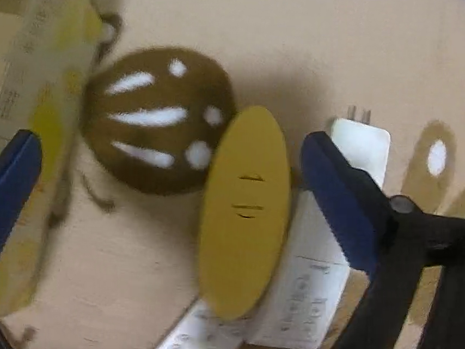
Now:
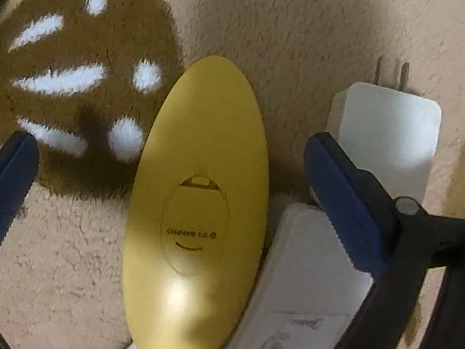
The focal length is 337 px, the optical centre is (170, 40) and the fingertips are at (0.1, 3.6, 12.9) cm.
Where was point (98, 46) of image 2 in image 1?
[179, 96]
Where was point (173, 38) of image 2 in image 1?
[230, 93]
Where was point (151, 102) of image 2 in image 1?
[216, 132]
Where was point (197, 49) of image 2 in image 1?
[246, 100]
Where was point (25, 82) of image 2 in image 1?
[122, 116]
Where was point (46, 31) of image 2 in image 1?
[139, 83]
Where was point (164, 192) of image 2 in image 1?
[228, 183]
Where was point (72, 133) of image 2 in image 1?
[160, 151]
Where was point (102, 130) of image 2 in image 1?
[182, 149]
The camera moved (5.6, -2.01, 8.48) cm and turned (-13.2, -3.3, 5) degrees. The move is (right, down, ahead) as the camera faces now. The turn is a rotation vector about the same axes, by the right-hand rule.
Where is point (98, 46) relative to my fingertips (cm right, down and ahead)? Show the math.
Match in image 1: (179, 96)
Lens distortion: small
Corrected for the turn = (179, 96) rotated by (13.2, 3.3, -5) degrees = (200, 16)
Parallax in x = 200 - 98 = 102 px
Pixels from centre = 200 - 170 = 30 px
Depth = (focal length * move right - pixels from centre * move ahead) / parallax = (337 * 5.6 - 30 * 8.48) / 102 = (1887.2 - 254.4) / 102 = 1632.8 / 102 = 16.0 cm
Right of the camera = (x - centre x) * depth / focal length = (98 - 170) * 16.0 / 337 = -3.4 cm
Down from the camera = (y - centre y) * depth / focal length = (46 - 40) * 16.0 / 337 = 0.3 cm
Offset = (right, down, depth) - fingertips = (-3.4, 0.3, 16.0) - (0.1, 3.6, 12.9) = (-3.5, -3.3, 3.1) cm
Between the fingers? no
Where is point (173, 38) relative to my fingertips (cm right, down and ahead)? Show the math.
Match in image 1: (230, 93)
Lens distortion: small
Corrected for the turn = (230, 93) rotated by (13.2, 3.3, -5) degrees = (251, 9)
Parallax in x = 251 - 173 = 78 px
Pixels from centre = 251 - 170 = 81 px
Depth = (focal length * move right - pixels from centre * move ahead) / parallax = (337 * 5.6 - 81 * 8.48) / 78 = (1887.2 - 686.88) / 78 = 1200.32 / 78 = 15.4 cm
Right of the camera = (x - centre x) * depth / focal length = (173 - 170) * 15.4 / 337 = 0.1 cm
Down from the camera = (y - centre y) * depth / focal length = (38 - 40) * 15.4 / 337 = -0.1 cm
Offset = (right, down, depth) - fingertips = (0.1, -0.1, 15.4) - (0.1, 3.6, 12.9) = (0.0, -3.7, 2.5) cm
Between the fingers? no
